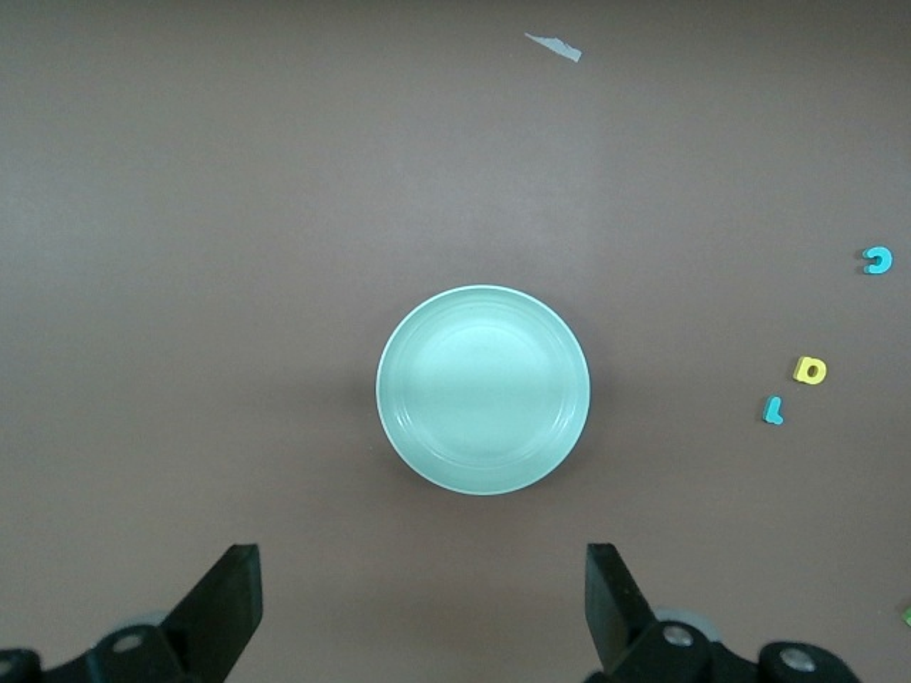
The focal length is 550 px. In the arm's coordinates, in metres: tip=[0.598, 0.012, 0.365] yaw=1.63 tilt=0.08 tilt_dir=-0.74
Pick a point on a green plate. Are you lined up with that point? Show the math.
Green plate: at (481, 376)
Spot straight below the gripper: (470, 358)
Offset right in the picture ≈ 0.010 m
Offset up in the picture ≈ -0.018 m
Picture right, in the arm's axes = (cos(yaw), sin(yaw)) = (cos(1.63), sin(1.63)) = (-0.059, 0.998)
Picture up, in the arm's axes = (-sin(yaw), cos(yaw)) = (-0.998, -0.059)
Move = offset right × picture right + offset up × picture up = 0.010 × (-0.059, 0.998) + (-0.018) × (-0.998, -0.059) = (0.017, 0.011) m
New position = tip + move = (0.598, 0.012) + (0.017, 0.011) = (0.615, 0.023) m
Length of the move = √(0.017² + 0.011²) = 0.02025 m
Lined up (within 0.02 m)? 0.02025 ≥ 0.02, so no
